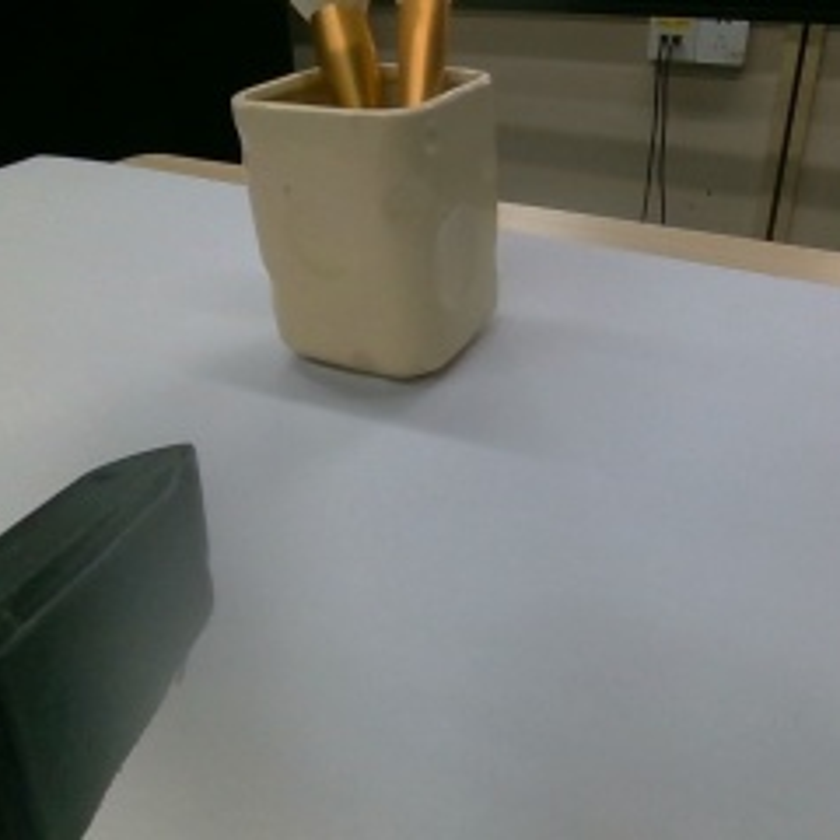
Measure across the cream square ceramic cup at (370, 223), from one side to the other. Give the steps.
Real size: about 9.4 cm
Edge pixels: (256, 226), (494, 220)
Size in the image = sqrt((494 - 256)^2 + (226 - 220)^2) = 238 px
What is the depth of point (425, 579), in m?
0.226
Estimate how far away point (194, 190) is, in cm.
53.4
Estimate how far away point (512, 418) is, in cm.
29.3
